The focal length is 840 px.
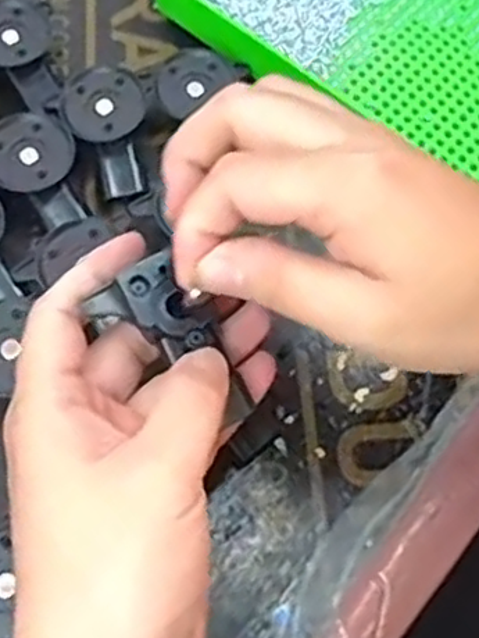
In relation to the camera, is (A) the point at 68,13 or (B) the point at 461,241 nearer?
(B) the point at 461,241

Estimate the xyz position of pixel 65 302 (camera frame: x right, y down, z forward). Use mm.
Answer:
(-61, -6, 296)

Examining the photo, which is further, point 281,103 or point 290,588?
point 290,588

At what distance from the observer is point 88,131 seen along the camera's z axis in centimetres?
40.6

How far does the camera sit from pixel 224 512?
37.2cm

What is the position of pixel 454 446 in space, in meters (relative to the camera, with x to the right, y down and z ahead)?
(0.094, 0.055, 0.376)

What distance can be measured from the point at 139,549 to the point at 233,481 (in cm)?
12.6

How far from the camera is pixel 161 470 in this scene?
0.260 metres

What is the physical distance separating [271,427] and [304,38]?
0.210m

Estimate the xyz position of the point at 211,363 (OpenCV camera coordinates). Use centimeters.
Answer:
(-1.0, 1.5, 29.7)

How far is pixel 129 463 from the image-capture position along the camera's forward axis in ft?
0.850

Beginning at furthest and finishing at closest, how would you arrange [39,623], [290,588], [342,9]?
[342,9] → [290,588] → [39,623]

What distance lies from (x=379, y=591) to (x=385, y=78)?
10.05 inches

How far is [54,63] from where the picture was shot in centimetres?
45.0

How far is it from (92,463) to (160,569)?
3.7cm

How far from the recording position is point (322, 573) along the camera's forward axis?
1.188 ft

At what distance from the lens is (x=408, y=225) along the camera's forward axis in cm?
24.7

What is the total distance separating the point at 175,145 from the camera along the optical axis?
281 millimetres

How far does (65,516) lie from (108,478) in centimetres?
1.6

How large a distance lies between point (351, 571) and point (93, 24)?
317 millimetres

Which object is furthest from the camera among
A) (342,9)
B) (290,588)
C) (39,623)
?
(342,9)

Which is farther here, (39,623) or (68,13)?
(68,13)

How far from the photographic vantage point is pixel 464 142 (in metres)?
0.432
